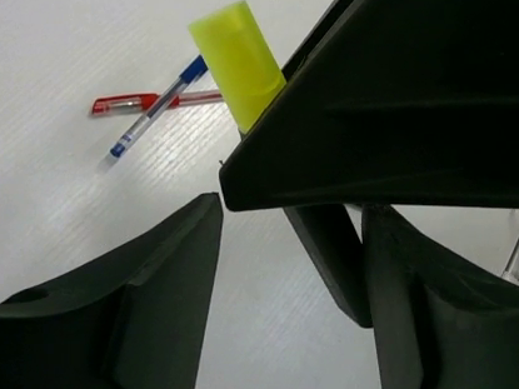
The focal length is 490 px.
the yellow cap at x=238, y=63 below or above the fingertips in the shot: above
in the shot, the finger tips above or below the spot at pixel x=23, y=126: below
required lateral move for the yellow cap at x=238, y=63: left
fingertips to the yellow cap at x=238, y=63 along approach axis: 12 mm
